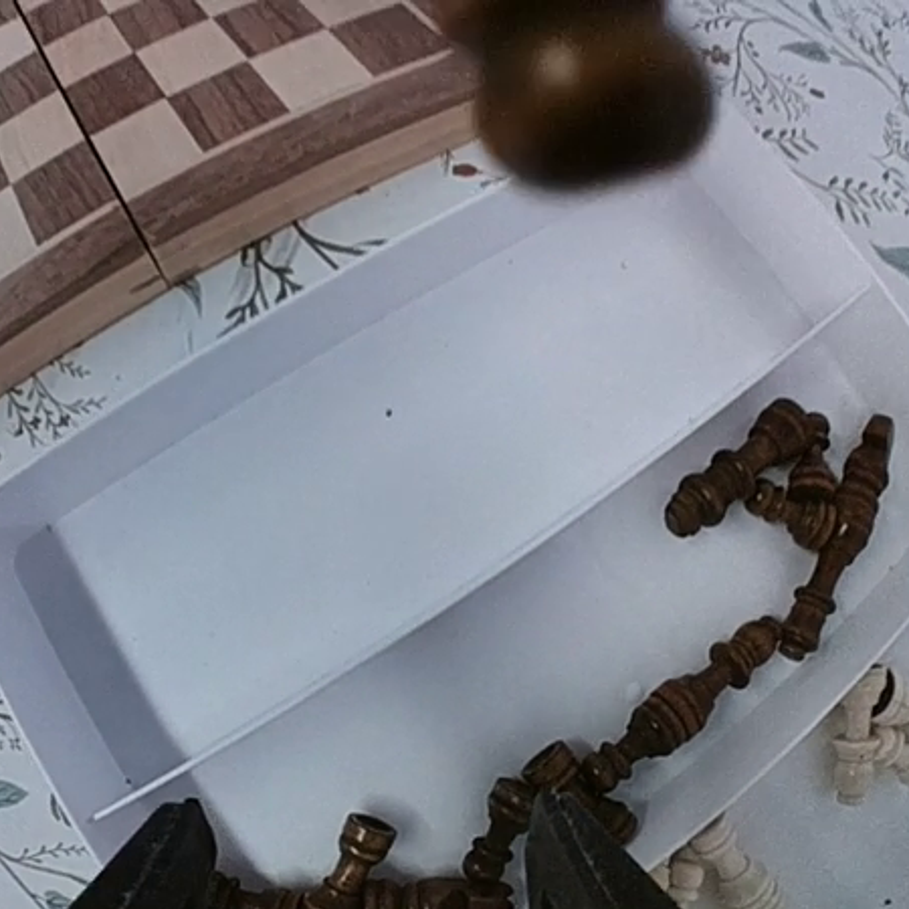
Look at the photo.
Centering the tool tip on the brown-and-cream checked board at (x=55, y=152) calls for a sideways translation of 0.10 m left.
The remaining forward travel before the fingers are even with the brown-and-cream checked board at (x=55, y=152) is 0.15 m.
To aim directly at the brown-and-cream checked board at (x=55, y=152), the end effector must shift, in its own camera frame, up.
